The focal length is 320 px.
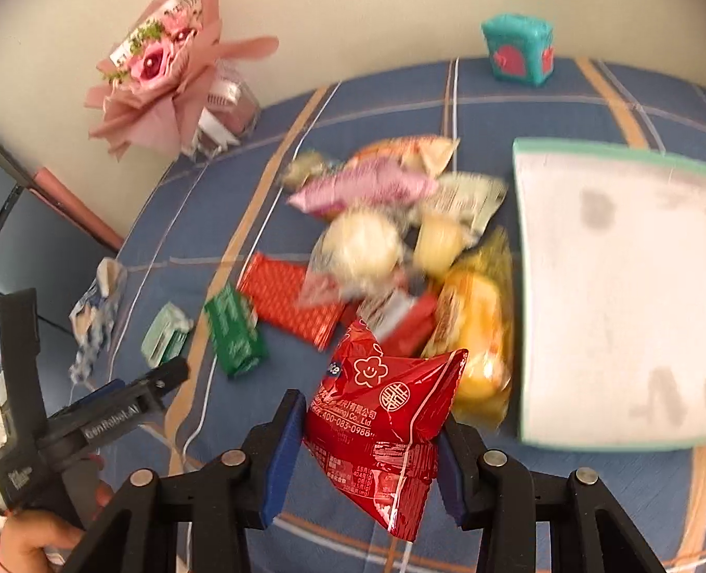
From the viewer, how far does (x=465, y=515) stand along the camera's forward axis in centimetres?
5.8

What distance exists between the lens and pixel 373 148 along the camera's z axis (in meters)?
0.286

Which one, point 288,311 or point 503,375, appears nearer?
point 503,375

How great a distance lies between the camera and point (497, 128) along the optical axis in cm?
27.9

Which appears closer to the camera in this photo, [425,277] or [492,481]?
[492,481]

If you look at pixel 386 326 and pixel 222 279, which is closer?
pixel 386 326

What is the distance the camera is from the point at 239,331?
243 millimetres

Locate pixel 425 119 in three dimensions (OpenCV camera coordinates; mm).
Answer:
(81, -195, 326)

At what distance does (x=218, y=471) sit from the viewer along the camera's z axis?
0.218ft

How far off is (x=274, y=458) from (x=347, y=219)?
174mm

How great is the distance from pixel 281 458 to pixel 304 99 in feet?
1.868

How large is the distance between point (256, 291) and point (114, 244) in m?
1.458

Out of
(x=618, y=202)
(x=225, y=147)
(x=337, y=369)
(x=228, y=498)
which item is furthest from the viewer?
(x=225, y=147)

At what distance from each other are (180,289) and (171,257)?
0.082 metres

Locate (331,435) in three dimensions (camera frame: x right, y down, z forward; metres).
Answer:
(-0.007, 0.049, 0.098)

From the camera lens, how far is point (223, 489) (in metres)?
0.060

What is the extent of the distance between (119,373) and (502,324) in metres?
0.458

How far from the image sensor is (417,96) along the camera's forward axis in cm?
36.0

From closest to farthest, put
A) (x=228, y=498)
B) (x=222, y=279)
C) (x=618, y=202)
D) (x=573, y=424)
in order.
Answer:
1. (x=228, y=498)
2. (x=573, y=424)
3. (x=618, y=202)
4. (x=222, y=279)

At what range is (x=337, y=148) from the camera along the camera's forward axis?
1.182 feet

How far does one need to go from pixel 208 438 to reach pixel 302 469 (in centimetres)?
10.3

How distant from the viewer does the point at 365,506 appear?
89mm

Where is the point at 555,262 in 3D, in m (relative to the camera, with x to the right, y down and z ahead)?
(0.144, -0.020, 0.195)
